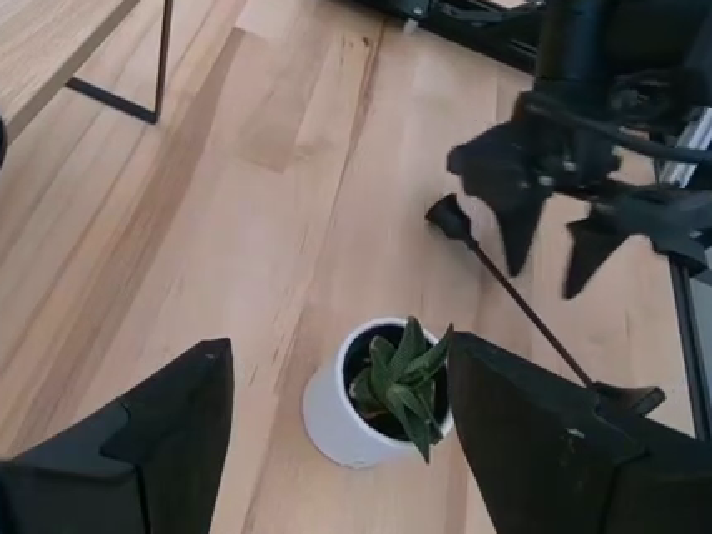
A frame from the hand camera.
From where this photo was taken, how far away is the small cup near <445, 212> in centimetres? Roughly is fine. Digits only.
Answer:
46
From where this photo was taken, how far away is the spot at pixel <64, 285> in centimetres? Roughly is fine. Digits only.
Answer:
33
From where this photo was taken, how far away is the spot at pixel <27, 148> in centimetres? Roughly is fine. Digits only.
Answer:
36
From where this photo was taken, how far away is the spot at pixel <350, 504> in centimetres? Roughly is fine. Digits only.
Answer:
33
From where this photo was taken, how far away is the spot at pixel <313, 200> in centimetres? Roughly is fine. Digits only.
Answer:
44
